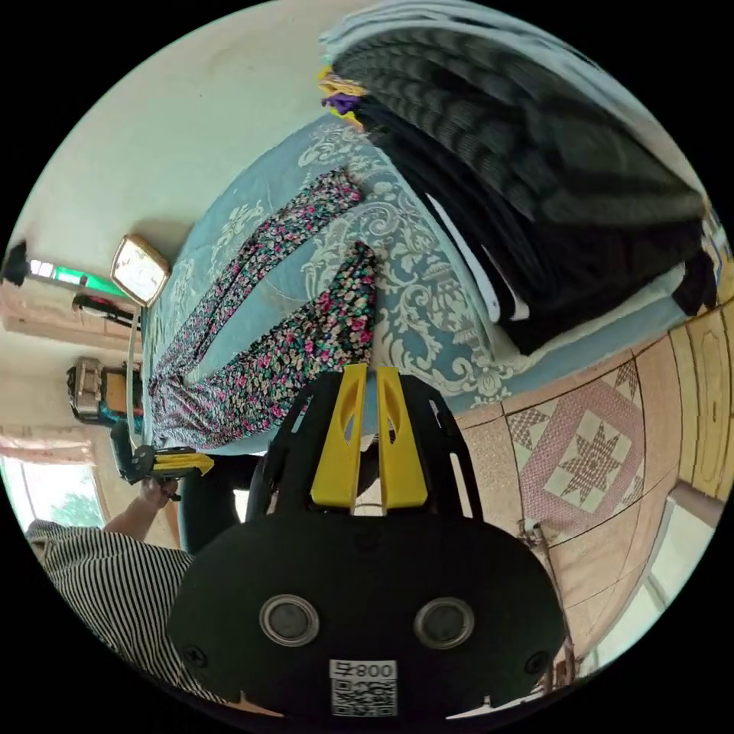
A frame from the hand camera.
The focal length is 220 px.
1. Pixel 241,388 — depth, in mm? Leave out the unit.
421
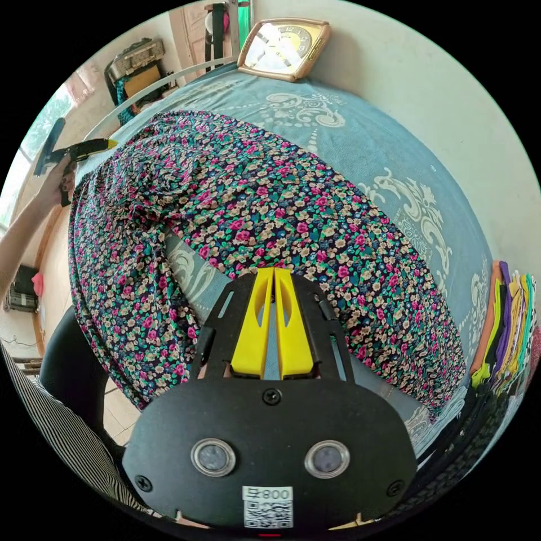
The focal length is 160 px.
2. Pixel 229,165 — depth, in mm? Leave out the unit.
229
